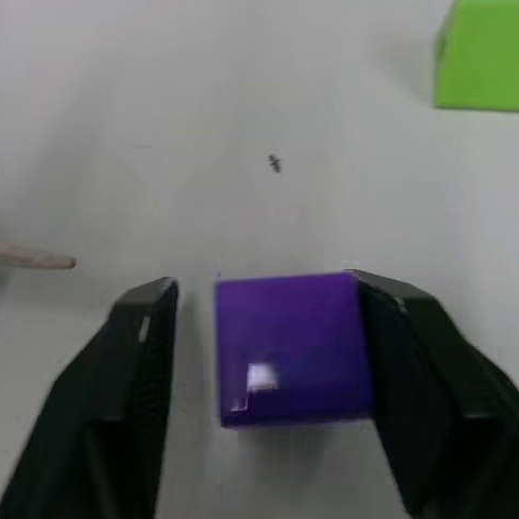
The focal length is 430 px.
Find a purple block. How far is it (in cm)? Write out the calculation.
Pixel: (290, 345)
Edge pixels: (288, 277), (298, 423)
Span in pixels = √((298 − 288)² + (423 − 277)²) = 146 px
True span ≈ 2.8 cm
Depth = focal length × true span / span in pixels = 430 × 2.8 / 146 = 8.2 cm
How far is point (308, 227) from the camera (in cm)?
11.8
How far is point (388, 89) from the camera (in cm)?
13.8
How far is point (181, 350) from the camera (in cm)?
10.1
